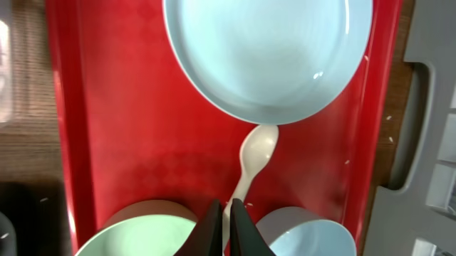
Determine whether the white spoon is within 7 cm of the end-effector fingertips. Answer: no
